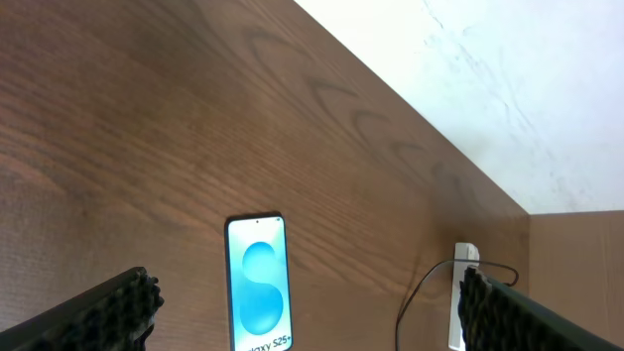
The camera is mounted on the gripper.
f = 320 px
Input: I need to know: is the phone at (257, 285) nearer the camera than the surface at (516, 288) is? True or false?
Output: True
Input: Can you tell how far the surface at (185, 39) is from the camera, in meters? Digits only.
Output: 0.347
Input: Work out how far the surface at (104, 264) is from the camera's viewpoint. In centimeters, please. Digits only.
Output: 27.6
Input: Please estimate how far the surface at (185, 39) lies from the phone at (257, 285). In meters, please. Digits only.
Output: 0.281
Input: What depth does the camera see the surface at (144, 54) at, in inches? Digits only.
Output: 12.5
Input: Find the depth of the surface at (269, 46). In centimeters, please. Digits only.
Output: 41.9
